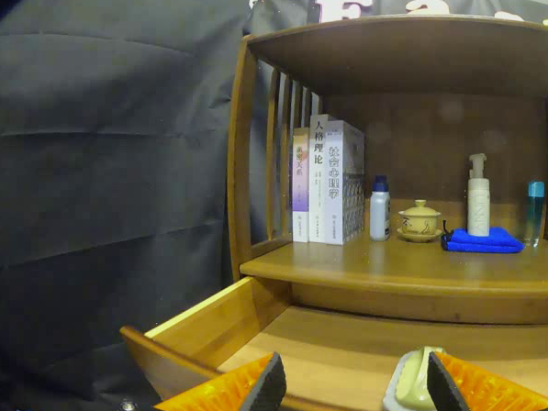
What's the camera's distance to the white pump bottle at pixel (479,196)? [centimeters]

47 centimeters.

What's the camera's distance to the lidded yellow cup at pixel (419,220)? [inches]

20 inches.

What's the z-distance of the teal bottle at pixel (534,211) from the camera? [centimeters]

41 centimeters.

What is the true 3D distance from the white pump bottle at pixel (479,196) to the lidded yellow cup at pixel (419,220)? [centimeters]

14 centimeters.

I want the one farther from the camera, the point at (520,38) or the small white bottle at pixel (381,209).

The small white bottle at pixel (381,209).

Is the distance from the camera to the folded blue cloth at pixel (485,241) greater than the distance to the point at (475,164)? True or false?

False.

